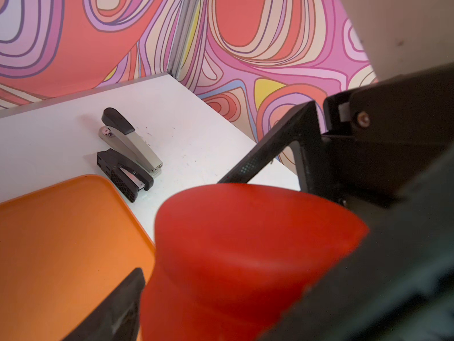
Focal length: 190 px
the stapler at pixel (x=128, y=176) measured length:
98 mm
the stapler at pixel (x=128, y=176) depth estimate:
353 mm
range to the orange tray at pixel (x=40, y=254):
253 mm
